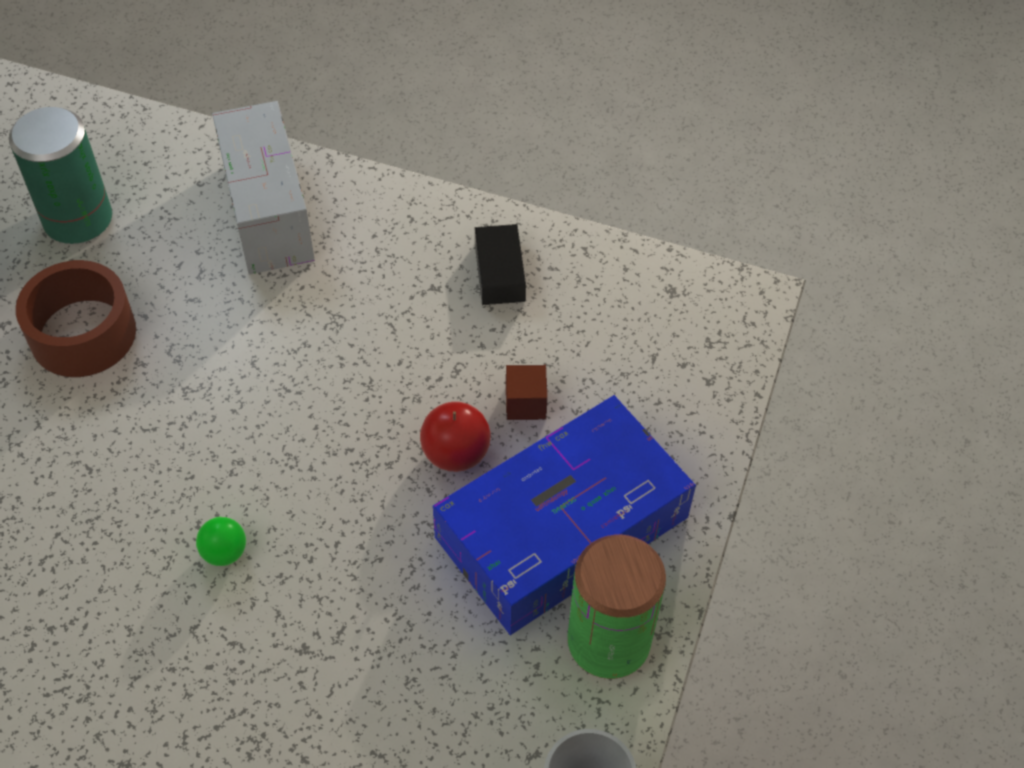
> the point at (739, 756) further from lens than the box located at (559, 510)
Options: Yes | No
Yes
> How far into the scene is the can located at (615, 605), counting from the camera?
Options: 100 cm | 51 cm | 198 cm
100 cm
> Compare the depth of the ball located at (221, 541) and the point at (974, 376); which is closer to the camera?
Options: the ball located at (221, 541) | the point at (974, 376)
the ball located at (221, 541)
> Distance from camera: which is greater, the point at (38, 184) or the point at (303, 133)?
Options: the point at (303, 133) | the point at (38, 184)
the point at (303, 133)
